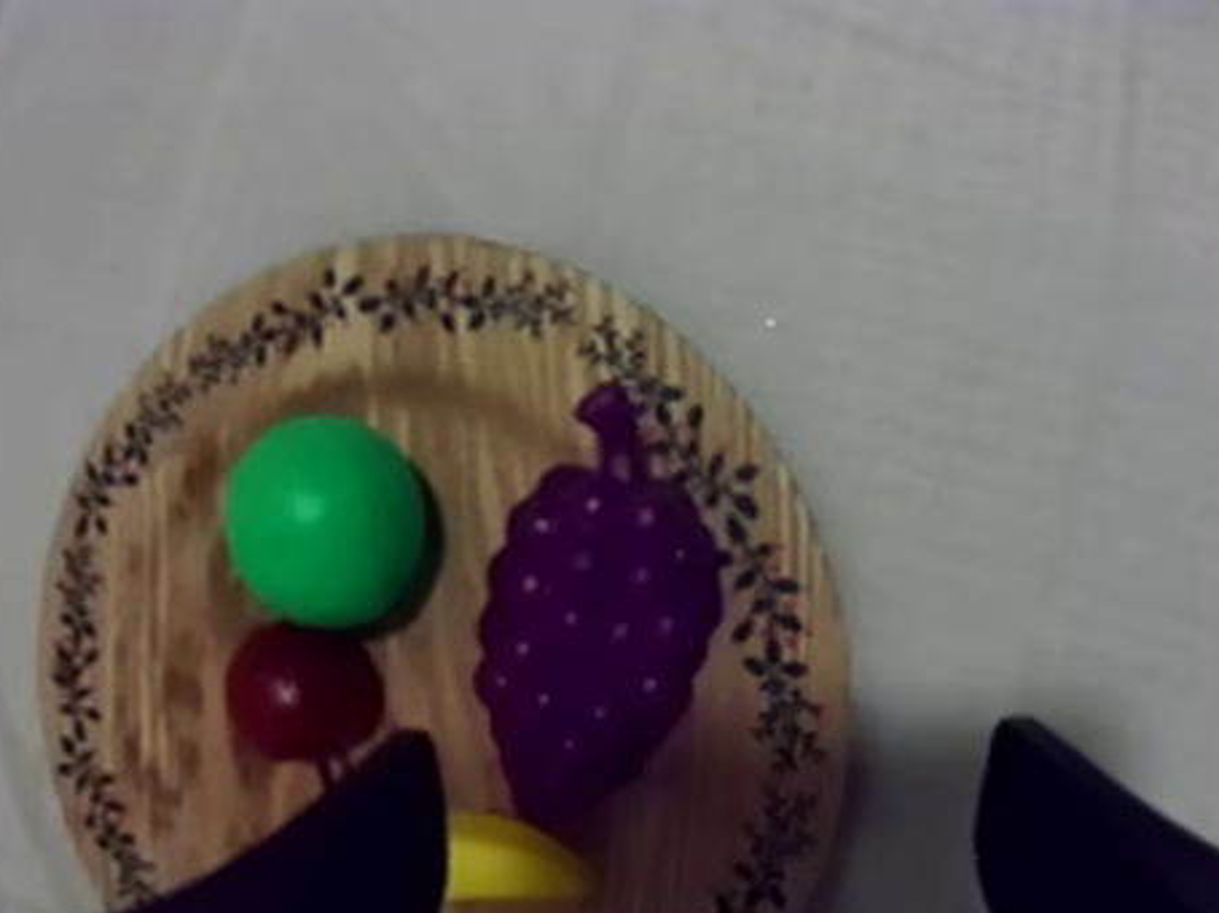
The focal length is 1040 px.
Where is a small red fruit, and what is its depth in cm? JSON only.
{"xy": [304, 691], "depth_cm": 31.9}
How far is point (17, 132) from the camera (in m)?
0.423
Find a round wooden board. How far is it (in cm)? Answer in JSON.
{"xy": [436, 294], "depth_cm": 35.8}
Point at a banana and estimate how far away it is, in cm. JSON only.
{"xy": [506, 857], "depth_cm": 31.5}
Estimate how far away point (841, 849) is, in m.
0.322
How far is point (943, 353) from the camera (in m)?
0.327
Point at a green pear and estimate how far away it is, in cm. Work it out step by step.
Pixel: (326, 516)
Edges: (326, 414), (326, 627)
Size in the image = 627 − 414 = 213 px
Real size ≈ 6.7 cm
Depth = focal length × real size ÷ size in the image = 1040 × 6.7 ÷ 213 = 32.7 cm
